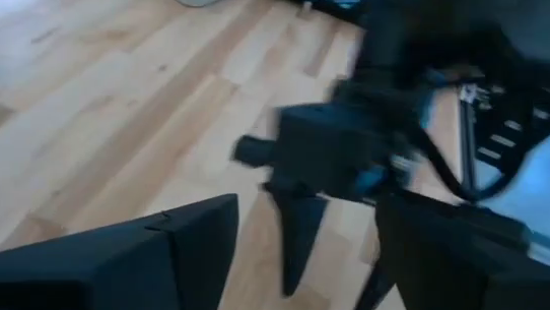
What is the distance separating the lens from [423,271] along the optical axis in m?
0.078

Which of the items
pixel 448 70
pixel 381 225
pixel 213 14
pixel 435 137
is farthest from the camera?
pixel 213 14

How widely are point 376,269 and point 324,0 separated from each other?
560 mm

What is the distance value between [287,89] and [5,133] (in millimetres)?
329

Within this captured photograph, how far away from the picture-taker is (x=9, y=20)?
1.401 ft

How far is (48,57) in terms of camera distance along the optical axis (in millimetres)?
404

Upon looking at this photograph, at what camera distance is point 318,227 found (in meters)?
0.251

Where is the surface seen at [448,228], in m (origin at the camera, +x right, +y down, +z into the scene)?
(0.041, 0.017, 0.077)

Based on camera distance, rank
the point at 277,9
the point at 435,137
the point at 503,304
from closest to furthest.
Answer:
the point at 503,304 < the point at 435,137 < the point at 277,9

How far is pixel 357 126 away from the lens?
15.7 centimetres

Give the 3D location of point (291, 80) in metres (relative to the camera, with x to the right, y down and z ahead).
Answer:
(0.025, -0.110, 0.486)

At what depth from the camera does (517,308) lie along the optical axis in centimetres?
5.1

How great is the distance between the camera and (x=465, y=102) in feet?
1.838

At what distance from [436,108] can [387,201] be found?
1.627 ft

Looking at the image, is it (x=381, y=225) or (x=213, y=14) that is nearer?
(x=381, y=225)

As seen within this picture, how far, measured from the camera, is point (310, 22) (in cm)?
60.7

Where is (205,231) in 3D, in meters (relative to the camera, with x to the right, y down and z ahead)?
(-0.017, 0.019, 0.081)

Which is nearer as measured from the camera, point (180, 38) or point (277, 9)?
point (180, 38)

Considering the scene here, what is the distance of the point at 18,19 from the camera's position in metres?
0.432

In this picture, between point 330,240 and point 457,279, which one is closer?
point 457,279

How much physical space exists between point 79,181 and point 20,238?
0.215 feet

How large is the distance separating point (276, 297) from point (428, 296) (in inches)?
9.28

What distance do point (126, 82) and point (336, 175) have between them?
1.133ft
